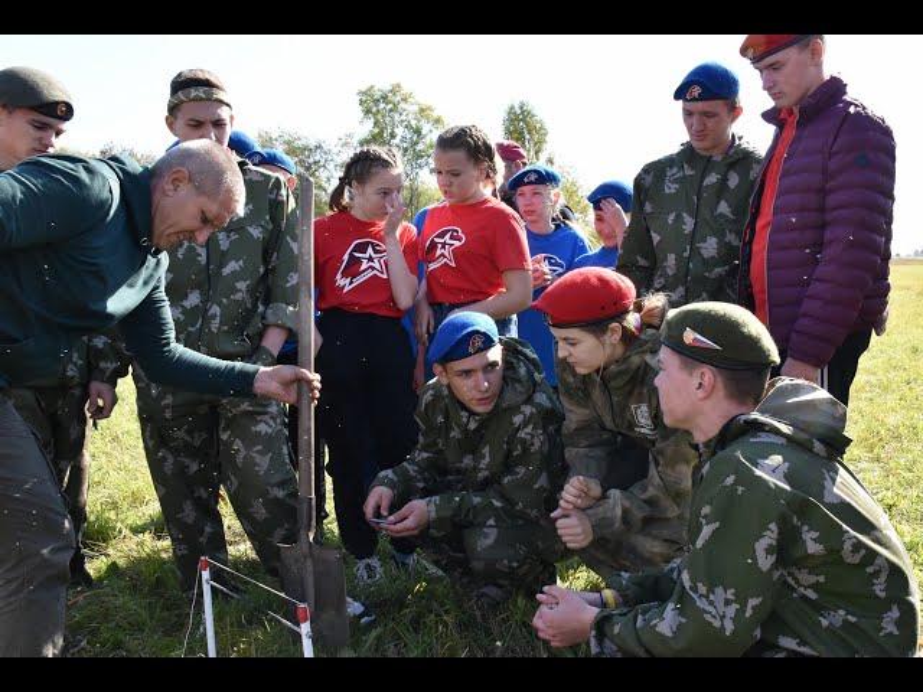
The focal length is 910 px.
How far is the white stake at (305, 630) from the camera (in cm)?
285.7
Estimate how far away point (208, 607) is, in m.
3.441
